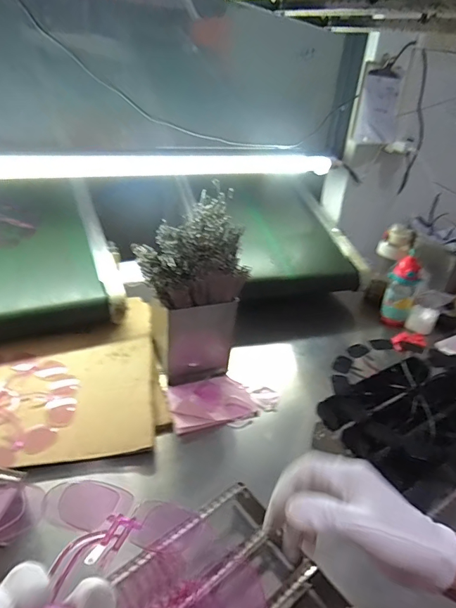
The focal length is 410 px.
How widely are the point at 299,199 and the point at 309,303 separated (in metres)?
0.363

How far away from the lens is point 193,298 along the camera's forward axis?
2.630 feet

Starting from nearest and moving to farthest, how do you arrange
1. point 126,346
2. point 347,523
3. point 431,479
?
point 347,523 → point 431,479 → point 126,346

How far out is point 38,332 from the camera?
97.0 centimetres

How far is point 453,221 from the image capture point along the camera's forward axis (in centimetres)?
127.6

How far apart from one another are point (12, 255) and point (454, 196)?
1.237 meters

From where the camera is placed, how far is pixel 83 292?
3.329 feet

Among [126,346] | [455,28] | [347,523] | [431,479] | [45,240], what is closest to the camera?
[347,523]

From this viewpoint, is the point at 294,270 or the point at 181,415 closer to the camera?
the point at 181,415

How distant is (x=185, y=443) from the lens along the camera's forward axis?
816 millimetres

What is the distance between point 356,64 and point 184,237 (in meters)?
0.808

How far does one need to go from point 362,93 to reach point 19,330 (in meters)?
1.119

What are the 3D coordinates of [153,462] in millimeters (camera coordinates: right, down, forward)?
(-135, 292, 788)

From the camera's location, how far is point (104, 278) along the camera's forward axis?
1047mm

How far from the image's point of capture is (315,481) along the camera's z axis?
1.183 ft

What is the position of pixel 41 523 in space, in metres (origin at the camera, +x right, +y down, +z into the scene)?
(-0.293, 0.346, 0.691)

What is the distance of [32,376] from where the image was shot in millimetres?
889

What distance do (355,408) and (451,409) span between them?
0.195m

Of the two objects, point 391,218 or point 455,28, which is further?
point 391,218

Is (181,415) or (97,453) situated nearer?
(97,453)

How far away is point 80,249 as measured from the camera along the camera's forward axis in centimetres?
109.4

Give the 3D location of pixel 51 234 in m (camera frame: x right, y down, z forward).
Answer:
(-0.464, -0.186, 1.123)

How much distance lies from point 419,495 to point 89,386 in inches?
25.68
